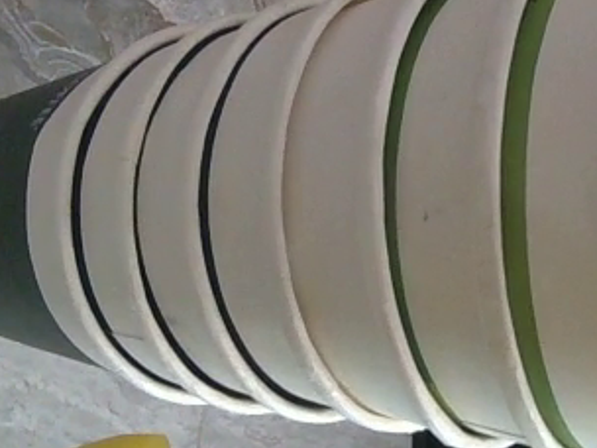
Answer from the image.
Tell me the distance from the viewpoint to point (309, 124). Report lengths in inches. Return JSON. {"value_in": 4.4}
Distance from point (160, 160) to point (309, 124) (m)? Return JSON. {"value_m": 0.031}
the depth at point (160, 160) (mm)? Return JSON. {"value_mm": 130}
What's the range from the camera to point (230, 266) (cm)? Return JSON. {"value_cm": 12.3}
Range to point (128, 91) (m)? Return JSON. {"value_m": 0.142}
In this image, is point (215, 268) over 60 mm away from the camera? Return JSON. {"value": true}
